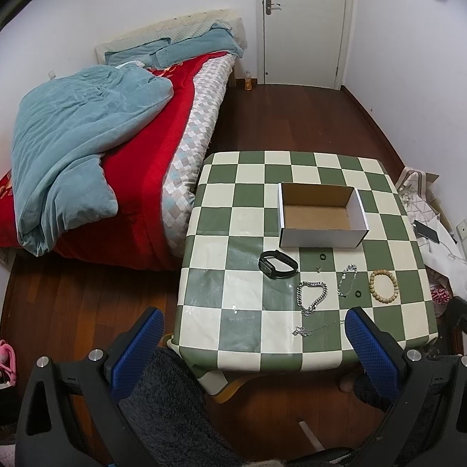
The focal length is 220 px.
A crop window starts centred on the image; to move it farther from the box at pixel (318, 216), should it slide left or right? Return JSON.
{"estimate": "left"}
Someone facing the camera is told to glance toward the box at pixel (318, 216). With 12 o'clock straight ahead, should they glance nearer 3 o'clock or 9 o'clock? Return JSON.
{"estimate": "9 o'clock"}
